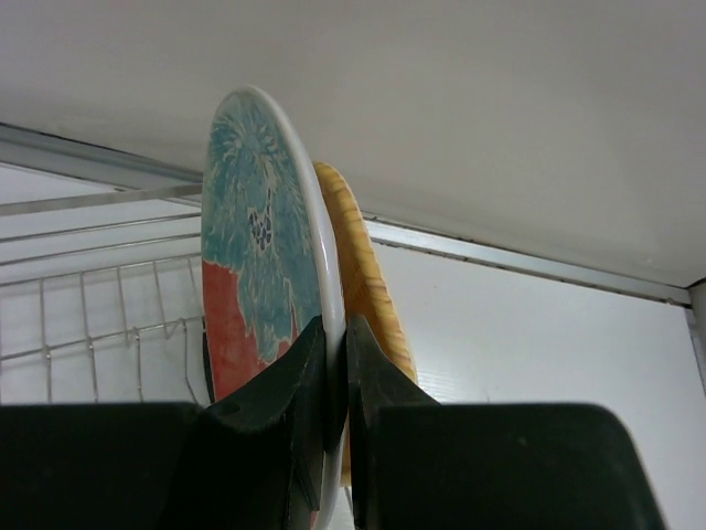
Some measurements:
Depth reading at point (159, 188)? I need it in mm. about 452 millimeters
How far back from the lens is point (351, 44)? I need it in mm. about 328 millimeters
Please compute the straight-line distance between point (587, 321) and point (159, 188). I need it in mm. about 514 millimeters
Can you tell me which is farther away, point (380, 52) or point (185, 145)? point (185, 145)
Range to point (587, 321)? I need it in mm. about 527 millimeters
